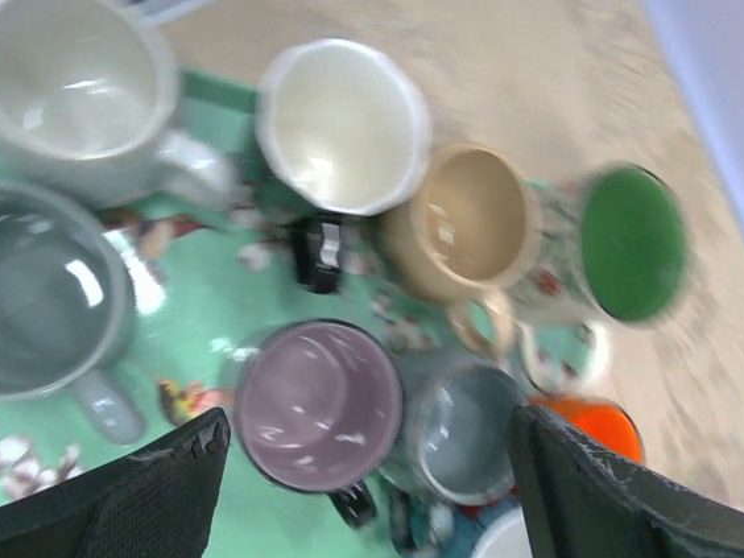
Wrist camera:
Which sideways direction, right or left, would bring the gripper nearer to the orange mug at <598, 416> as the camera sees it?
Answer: right
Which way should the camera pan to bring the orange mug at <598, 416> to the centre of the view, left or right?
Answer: right
